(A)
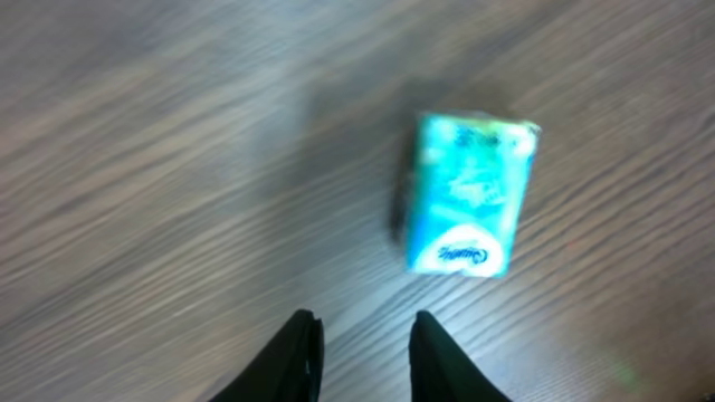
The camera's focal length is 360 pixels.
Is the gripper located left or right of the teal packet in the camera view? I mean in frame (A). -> left
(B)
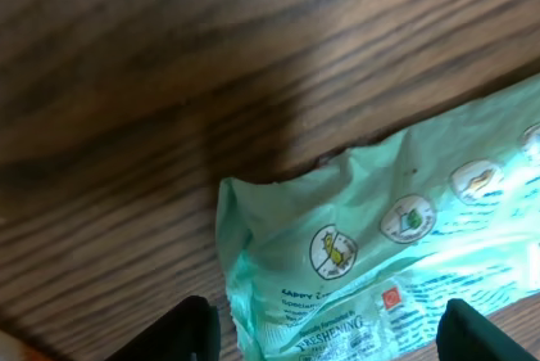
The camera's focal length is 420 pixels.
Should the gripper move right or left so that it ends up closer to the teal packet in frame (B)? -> right
